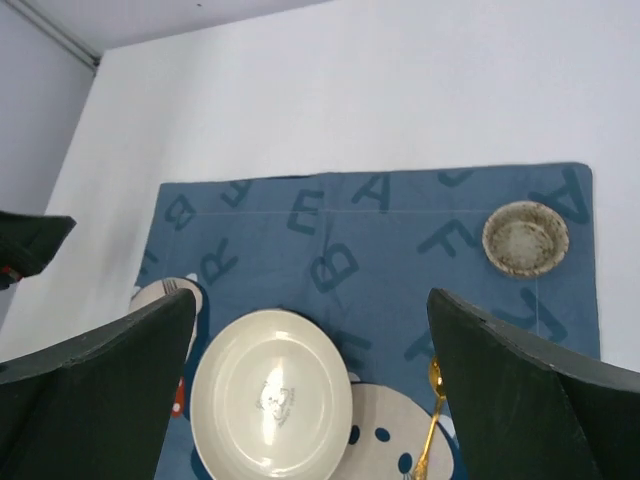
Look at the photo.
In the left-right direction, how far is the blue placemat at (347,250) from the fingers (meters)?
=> right by 0.037
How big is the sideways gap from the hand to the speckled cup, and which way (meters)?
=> right by 0.212
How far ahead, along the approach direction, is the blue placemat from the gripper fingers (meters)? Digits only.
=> 0.213
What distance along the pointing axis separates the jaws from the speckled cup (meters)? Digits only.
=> 0.178
